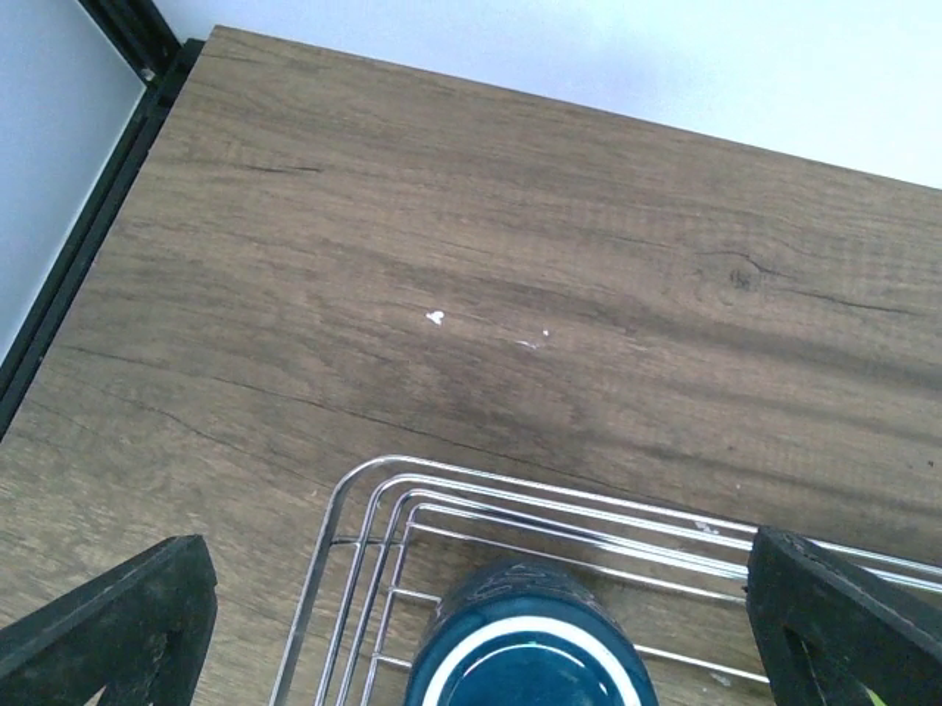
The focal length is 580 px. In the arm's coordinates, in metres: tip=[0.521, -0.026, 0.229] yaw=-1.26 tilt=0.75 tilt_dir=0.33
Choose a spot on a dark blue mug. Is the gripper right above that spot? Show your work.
Dark blue mug: at (521, 636)
Where the gripper would land: (488, 553)
Offset right in the picture: about 0.011 m
Offset up in the picture: about -0.024 m
Picture right, in the arm's axes = (cos(yaw), sin(yaw)) = (cos(-1.26), sin(-1.26)) = (0.306, -0.952)
Picture up, in the arm's axes = (-sin(yaw), cos(yaw)) = (0.952, 0.306)
Move = offset right * picture right + offset up * picture up = 0.011 * (0.306, -0.952) + (-0.024) * (0.952, 0.306) = (-0.019, -0.018) m
New position = tip + move = (0.521, -0.026) + (-0.019, -0.018) = (0.502, -0.044) m
Length of the move = sqrt((-0.019)^2 + (-0.018)^2) = 0.026 m
Lined up (within 0.02 m)? 0.026 >= 0.02, so no
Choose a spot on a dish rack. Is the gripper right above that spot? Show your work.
Dish rack: at (371, 621)
Where the gripper would land: (488, 553)
Offset right in the picture: about -0.059 m
Offset up in the picture: about -0.033 m
Picture right, in the arm's axes = (cos(yaw), sin(yaw)) = (cos(-1.26), sin(-1.26)) = (0.306, -0.952)
Picture up, in the arm's axes = (-sin(yaw), cos(yaw)) = (0.952, 0.306)
Move = offset right * picture right + offset up * picture up = -0.059 * (0.306, -0.952) + (-0.033) * (0.952, 0.306) = (-0.049, 0.046) m
New position = tip + move = (0.521, -0.026) + (-0.049, 0.046) = (0.472, 0.020) m
Length of the move = sqrt((-0.049)^2 + 0.046^2) = 0.067 m
Lined up (within 0.02 m)? 0.067 >= 0.02, so no
